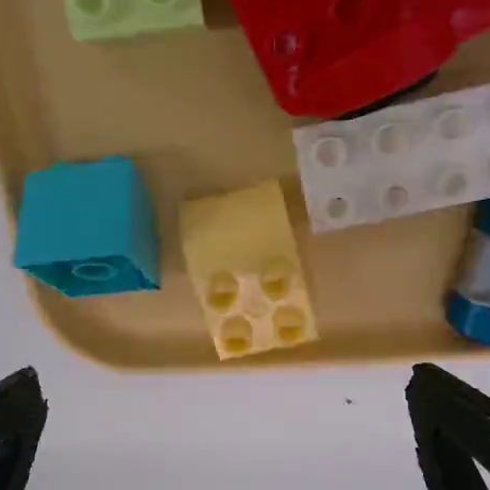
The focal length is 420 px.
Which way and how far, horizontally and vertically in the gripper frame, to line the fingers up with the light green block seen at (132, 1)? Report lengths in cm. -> left 2.2 cm, up 8.0 cm
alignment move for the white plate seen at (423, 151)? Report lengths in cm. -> right 5.2 cm, up 4.6 cm
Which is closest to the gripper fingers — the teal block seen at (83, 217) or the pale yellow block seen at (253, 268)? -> the pale yellow block
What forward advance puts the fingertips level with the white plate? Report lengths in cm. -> 3.8 cm
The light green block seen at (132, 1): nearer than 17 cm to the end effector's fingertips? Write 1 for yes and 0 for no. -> 1
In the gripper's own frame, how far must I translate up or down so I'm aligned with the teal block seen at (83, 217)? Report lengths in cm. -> up 2.8 cm
